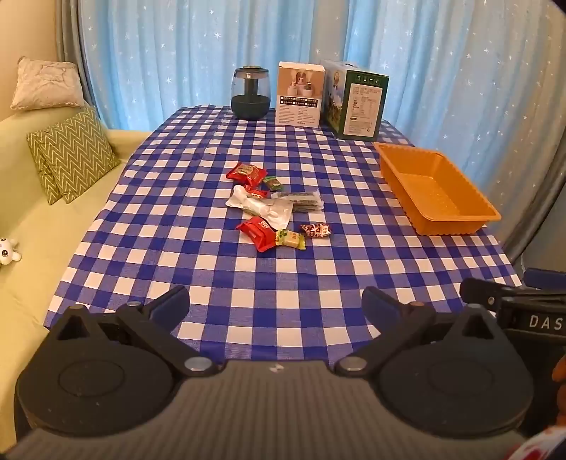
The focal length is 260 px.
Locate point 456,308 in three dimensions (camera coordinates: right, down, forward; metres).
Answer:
(0.267, 0.125, 0.309)

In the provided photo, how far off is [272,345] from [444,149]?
3.530 ft

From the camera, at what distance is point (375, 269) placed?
366 millimetres

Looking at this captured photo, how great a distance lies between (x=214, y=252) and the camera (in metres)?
0.38

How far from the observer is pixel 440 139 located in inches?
36.10

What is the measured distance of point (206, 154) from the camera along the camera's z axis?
1.933 feet

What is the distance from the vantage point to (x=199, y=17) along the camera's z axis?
817mm

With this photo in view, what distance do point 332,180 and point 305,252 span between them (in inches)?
8.52

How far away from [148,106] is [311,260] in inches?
49.55

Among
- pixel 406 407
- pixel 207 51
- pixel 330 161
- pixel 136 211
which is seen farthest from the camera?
pixel 207 51

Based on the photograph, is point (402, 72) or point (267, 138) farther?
point (402, 72)

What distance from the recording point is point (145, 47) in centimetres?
95.6

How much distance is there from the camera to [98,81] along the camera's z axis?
1.06 m

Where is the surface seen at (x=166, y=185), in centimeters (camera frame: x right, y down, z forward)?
(-21.7, -7.6, 49.3)

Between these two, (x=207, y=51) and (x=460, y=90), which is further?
(x=207, y=51)

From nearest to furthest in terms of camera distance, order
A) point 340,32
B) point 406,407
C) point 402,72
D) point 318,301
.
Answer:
point 406,407 < point 318,301 < point 340,32 < point 402,72

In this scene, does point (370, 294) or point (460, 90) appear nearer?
point (370, 294)

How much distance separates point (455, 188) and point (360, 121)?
1.035 ft

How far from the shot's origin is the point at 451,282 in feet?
1.14

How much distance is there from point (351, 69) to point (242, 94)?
349mm

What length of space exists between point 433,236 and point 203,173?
1.541 feet

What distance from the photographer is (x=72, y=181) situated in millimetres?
949

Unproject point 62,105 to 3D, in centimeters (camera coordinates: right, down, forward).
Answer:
(-107.8, -59.6, 90.6)
